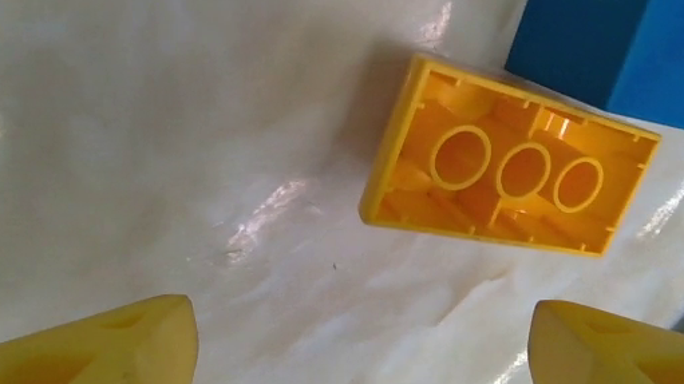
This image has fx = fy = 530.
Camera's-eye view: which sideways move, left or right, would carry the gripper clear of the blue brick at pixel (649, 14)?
left
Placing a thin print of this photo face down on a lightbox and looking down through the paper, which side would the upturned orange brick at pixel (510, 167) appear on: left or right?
left
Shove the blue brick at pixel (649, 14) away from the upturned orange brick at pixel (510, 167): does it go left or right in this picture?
right
